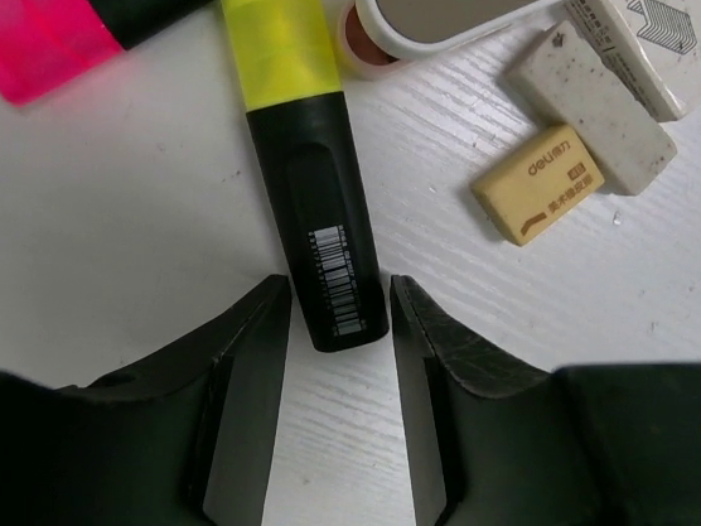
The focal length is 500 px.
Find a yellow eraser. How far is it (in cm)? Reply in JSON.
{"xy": [551, 173], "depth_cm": 14.3}
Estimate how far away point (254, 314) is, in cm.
10.8
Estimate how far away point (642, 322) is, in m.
0.17
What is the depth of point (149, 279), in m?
0.15
